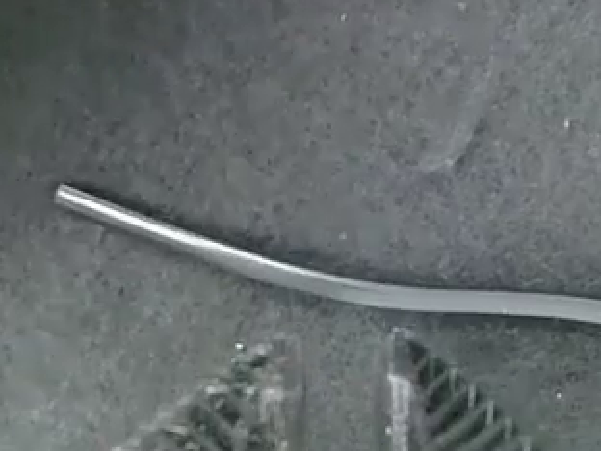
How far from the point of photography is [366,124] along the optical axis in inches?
6.29

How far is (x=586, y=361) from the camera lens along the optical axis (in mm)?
164

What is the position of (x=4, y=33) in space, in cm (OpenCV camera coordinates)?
(-5.2, -3.4, 16.3)

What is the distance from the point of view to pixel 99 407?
17.4cm

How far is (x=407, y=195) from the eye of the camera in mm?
161

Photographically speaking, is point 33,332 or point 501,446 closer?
point 501,446

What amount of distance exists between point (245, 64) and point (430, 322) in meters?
0.059

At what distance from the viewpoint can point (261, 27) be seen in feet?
0.522

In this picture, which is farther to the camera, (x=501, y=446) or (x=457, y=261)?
(x=457, y=261)

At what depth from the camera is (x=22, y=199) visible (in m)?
0.169

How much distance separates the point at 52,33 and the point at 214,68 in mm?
29

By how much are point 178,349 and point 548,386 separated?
7.2cm

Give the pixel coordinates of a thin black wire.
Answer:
[345,291]

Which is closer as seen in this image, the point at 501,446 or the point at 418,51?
the point at 501,446

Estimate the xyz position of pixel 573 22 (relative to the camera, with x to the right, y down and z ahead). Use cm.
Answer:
(4.9, -3.7, 15.3)

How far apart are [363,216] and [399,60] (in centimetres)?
2.9

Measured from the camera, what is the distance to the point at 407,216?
0.531 ft

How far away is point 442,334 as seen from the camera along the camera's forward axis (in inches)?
6.49
